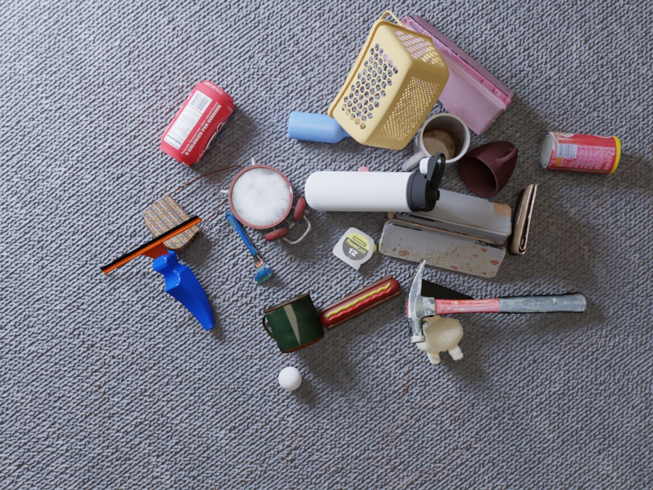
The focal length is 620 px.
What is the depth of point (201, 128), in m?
1.041
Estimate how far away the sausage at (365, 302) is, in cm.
109.5
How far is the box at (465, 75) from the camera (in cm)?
110.0
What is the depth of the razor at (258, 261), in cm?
110.3
